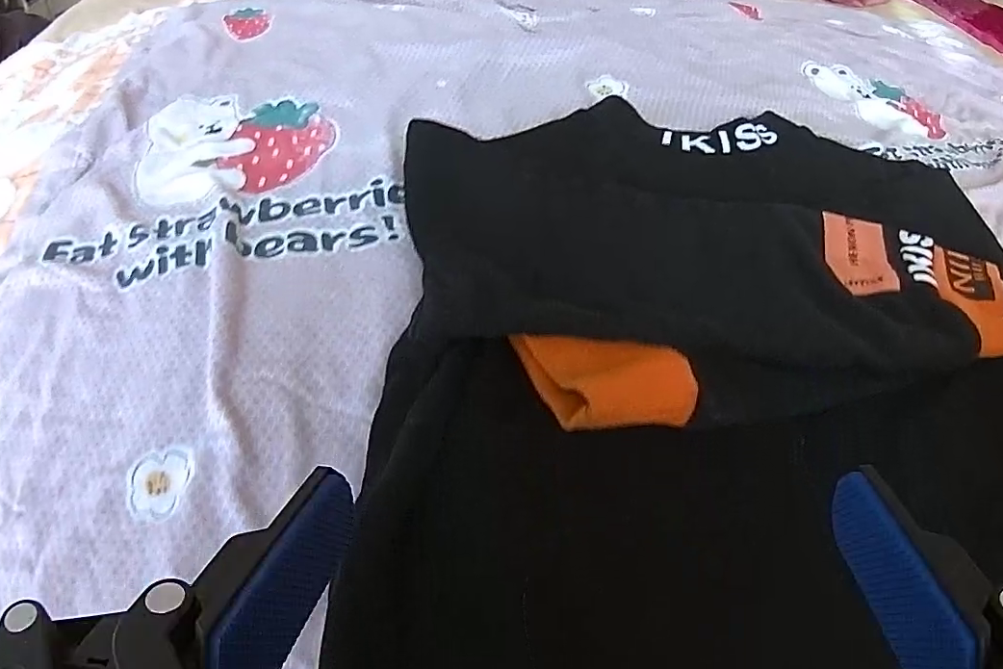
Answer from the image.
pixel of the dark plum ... can't see any dark plum
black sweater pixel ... (686, 566)
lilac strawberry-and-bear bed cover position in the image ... (157, 297)
